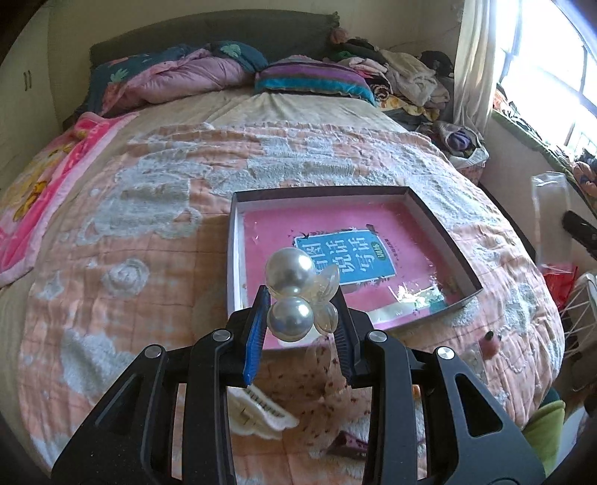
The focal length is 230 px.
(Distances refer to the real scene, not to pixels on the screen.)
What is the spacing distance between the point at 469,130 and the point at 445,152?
14.73 inches

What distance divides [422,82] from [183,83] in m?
1.548

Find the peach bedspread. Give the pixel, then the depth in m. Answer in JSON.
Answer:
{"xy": [111, 242], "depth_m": 0.269}

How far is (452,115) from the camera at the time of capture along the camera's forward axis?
1.302 m

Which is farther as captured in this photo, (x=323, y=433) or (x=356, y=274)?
(x=356, y=274)

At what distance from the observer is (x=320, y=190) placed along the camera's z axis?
1.144 ft

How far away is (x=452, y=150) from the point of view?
3.799 feet

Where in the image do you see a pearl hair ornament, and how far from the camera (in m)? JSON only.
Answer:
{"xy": [290, 294], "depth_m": 0.107}

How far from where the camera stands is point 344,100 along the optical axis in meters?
0.929

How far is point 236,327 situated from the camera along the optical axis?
8.5cm

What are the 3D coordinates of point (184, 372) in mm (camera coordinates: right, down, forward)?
(-39, 47, 62)

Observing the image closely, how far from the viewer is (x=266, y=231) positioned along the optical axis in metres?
0.318

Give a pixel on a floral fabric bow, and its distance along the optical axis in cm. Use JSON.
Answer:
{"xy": [328, 403], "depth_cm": 14.4}

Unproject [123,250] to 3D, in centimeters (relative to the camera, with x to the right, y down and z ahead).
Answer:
(-25.5, 1.9, 26.4)

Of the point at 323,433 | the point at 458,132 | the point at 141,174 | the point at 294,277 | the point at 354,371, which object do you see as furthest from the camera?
the point at 458,132

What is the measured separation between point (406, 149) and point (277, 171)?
1.371 feet

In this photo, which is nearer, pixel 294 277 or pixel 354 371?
pixel 354 371

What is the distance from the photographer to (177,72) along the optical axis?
79.3cm

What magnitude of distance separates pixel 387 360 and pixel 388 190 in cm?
35.3

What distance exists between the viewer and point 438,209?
1.313 feet
